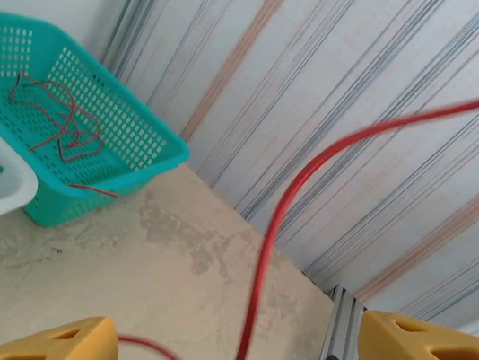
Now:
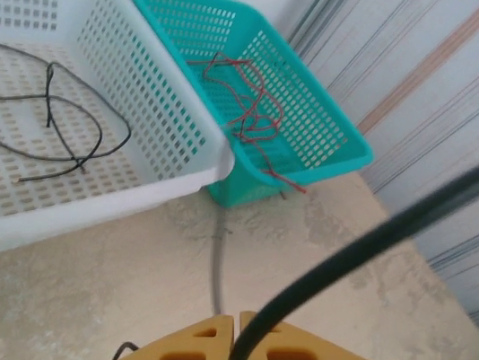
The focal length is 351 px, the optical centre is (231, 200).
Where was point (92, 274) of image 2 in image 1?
out of view
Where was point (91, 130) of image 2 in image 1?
out of view
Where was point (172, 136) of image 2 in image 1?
out of view
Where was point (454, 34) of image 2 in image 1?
[242, 40]
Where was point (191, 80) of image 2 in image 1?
out of view
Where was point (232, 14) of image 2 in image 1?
[29, 32]
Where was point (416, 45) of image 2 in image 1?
[216, 51]
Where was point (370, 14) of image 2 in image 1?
[174, 26]
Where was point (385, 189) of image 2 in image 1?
[220, 180]
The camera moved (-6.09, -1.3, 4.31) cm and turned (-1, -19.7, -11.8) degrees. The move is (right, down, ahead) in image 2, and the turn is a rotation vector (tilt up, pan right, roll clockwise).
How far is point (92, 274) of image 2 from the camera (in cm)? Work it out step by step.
In image 1: out of view, so can't triangulate
Depth ≈ 31.6 cm
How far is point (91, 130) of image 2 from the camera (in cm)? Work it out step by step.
In image 1: out of view, so can't triangulate
Depth ≈ 39.9 cm
